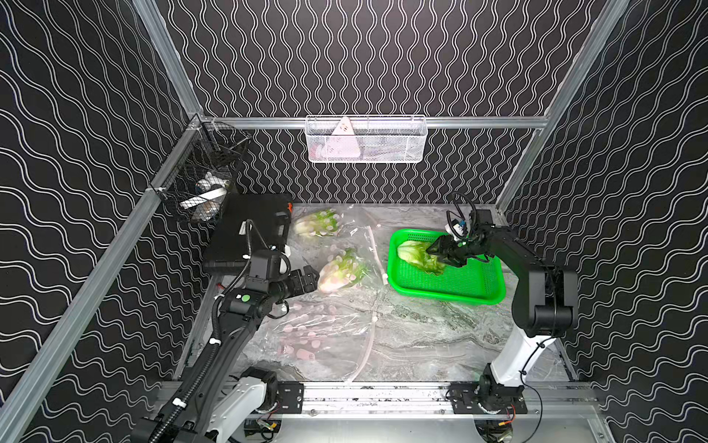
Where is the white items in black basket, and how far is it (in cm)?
(207, 200), 73.7 cm
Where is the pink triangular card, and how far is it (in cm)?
(336, 147), 89.3 cm
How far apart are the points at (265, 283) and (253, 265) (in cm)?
4.6
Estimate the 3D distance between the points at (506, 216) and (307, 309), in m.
0.977
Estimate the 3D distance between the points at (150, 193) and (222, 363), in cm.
51.3
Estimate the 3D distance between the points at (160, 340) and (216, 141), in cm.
68.2
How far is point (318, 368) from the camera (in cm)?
81.4
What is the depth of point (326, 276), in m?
0.920
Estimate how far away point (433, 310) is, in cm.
92.8
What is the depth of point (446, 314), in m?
0.917
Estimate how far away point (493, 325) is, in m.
0.892
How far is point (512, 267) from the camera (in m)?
0.613
